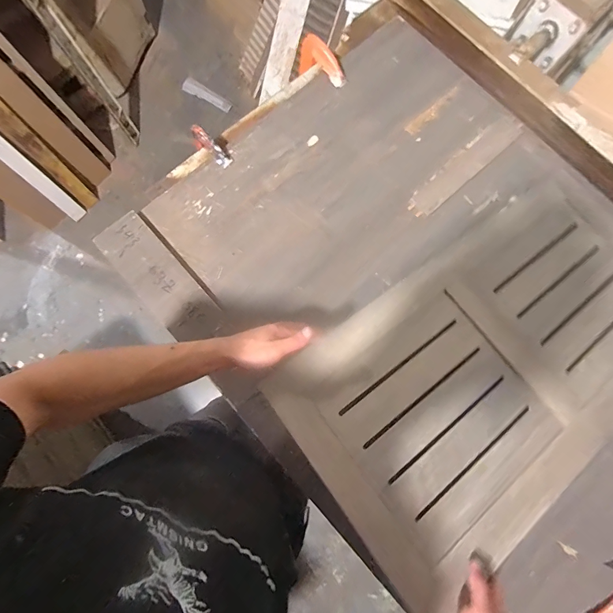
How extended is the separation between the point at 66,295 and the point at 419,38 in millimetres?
1532

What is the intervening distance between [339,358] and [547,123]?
69.2cm

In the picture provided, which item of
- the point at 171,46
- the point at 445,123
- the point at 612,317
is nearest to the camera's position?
the point at 612,317

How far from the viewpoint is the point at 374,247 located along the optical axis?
69.4cm

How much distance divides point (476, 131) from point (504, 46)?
227 millimetres

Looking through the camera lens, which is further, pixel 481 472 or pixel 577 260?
pixel 577 260

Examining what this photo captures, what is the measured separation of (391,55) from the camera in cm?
77.7

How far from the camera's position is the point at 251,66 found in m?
1.626

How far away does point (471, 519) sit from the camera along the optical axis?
1.600ft

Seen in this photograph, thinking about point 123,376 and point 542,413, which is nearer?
point 123,376

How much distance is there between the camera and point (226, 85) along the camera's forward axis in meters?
1.867

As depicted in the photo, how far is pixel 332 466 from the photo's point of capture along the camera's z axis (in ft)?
1.632

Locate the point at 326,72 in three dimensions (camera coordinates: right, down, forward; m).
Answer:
(0.045, -0.514, 0.757)

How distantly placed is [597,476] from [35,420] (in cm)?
83.9

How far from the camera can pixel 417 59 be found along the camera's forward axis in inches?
30.46

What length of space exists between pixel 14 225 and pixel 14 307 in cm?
34.2

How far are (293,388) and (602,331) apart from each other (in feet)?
1.864

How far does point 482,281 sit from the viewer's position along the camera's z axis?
62.2cm

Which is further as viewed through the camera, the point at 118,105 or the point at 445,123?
the point at 118,105

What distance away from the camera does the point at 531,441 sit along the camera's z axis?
537 millimetres

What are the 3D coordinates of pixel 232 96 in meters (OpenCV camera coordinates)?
(-0.408, -1.157, 1.896)

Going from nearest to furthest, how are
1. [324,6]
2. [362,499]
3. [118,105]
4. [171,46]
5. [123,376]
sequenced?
[123,376] → [362,499] → [324,6] → [118,105] → [171,46]

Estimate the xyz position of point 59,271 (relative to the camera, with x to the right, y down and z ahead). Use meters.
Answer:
(-1.069, -0.154, 1.494)
